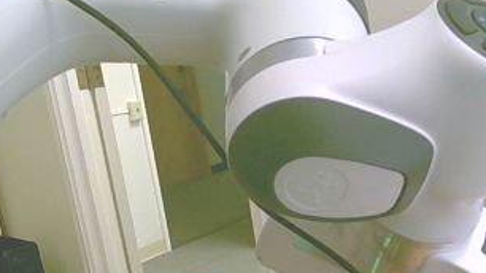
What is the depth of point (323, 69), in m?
0.318
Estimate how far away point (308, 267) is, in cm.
48.6
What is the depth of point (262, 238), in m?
0.488
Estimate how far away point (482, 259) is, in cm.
41.1
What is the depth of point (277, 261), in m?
0.498
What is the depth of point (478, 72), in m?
0.305
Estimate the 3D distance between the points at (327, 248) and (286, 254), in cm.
3.7
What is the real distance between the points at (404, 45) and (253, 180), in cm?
10.4
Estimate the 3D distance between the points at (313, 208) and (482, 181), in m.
0.096
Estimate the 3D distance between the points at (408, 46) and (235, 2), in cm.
12.8
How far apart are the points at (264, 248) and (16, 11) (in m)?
0.245
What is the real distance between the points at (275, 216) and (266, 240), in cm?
2.9
